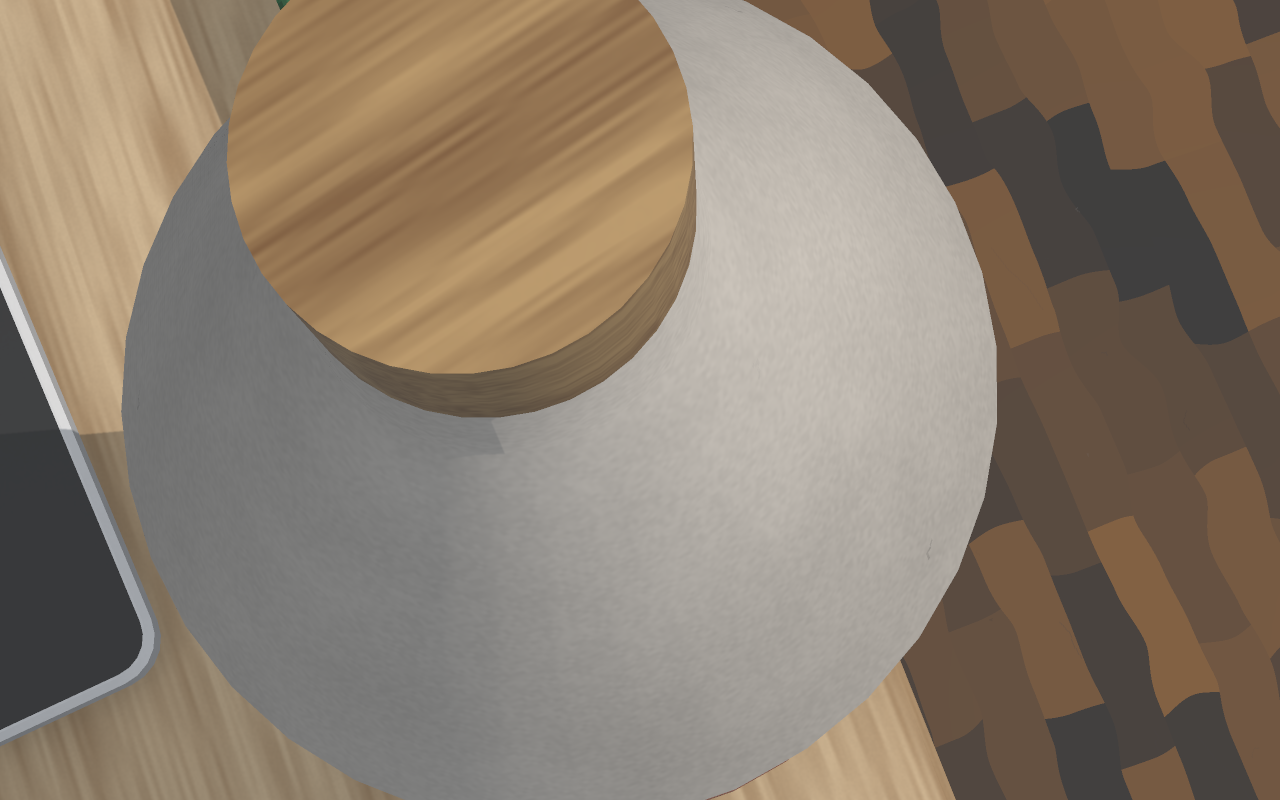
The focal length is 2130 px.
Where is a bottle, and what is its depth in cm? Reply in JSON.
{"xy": [557, 394], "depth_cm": 14.6}
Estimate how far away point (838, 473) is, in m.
0.184
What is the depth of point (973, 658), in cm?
115.0
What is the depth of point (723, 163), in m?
0.168
